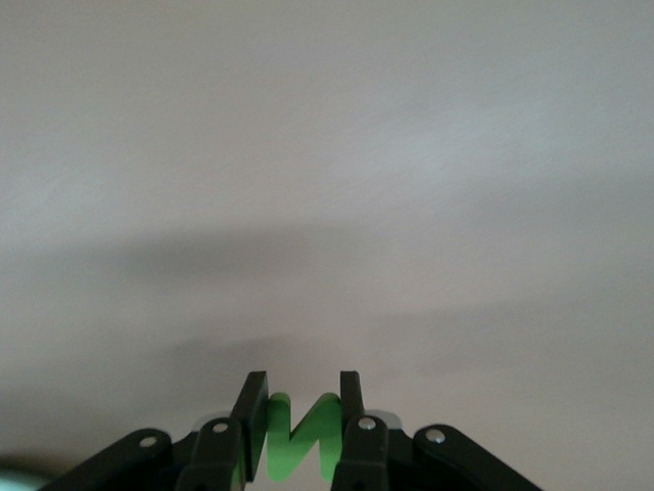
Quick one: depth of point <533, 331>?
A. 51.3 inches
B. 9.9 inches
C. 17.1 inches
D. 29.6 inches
B

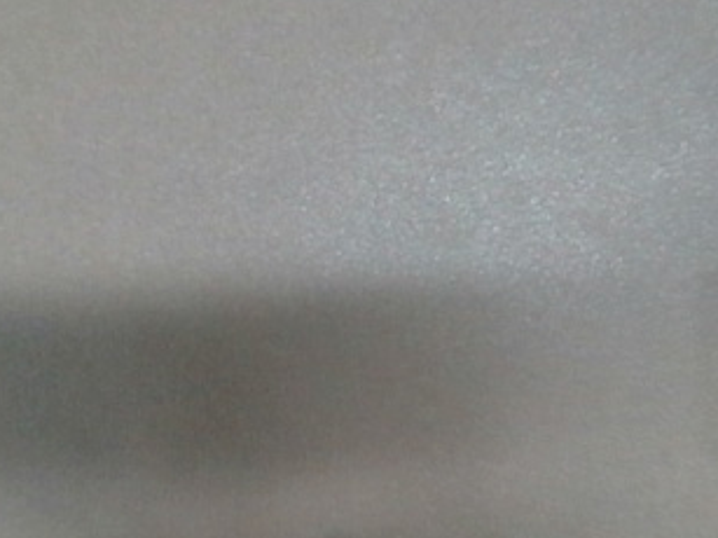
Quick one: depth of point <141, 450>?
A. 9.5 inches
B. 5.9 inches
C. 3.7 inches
B

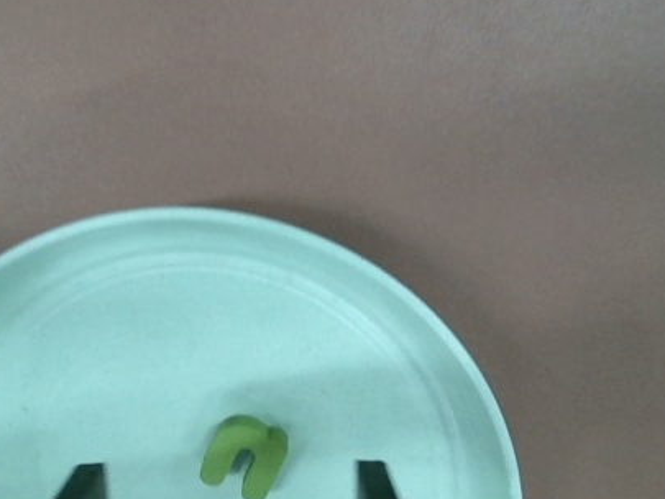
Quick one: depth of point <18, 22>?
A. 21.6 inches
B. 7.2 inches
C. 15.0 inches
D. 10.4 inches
B

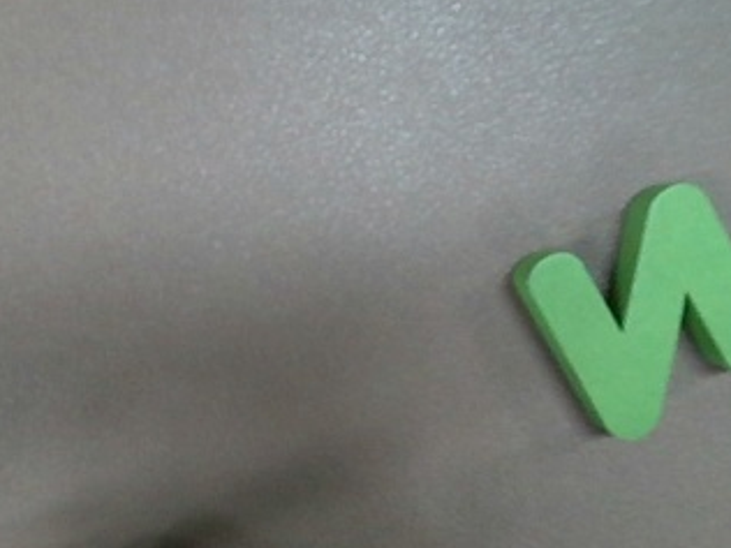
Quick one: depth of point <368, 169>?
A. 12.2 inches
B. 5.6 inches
B

